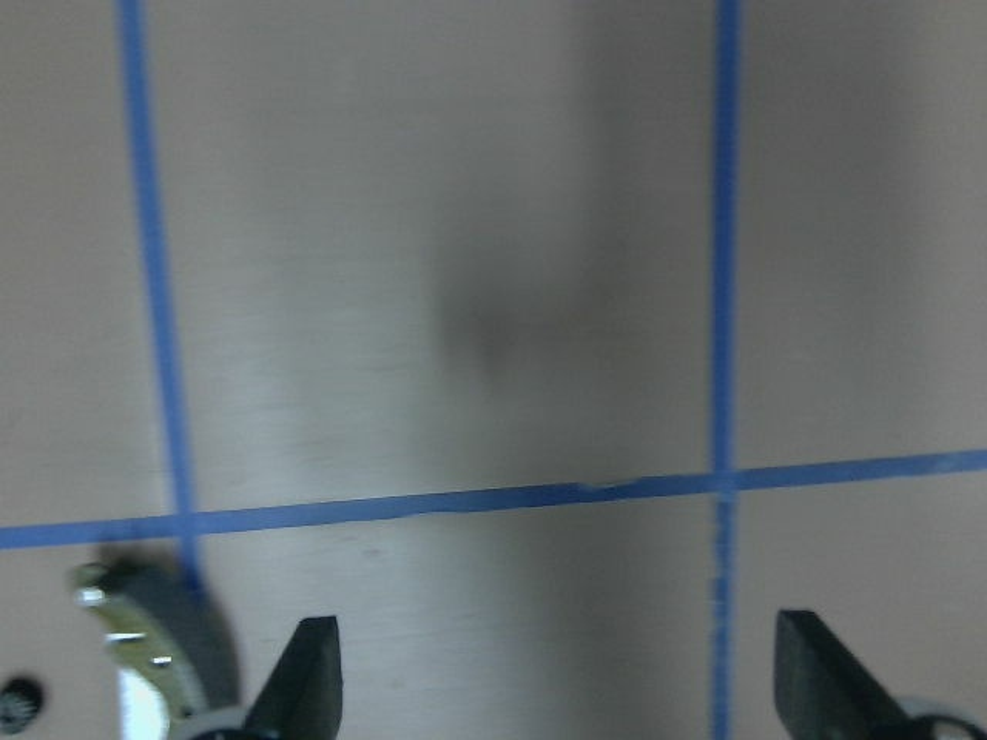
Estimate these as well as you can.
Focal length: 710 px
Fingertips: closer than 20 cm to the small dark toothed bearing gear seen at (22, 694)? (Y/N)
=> N
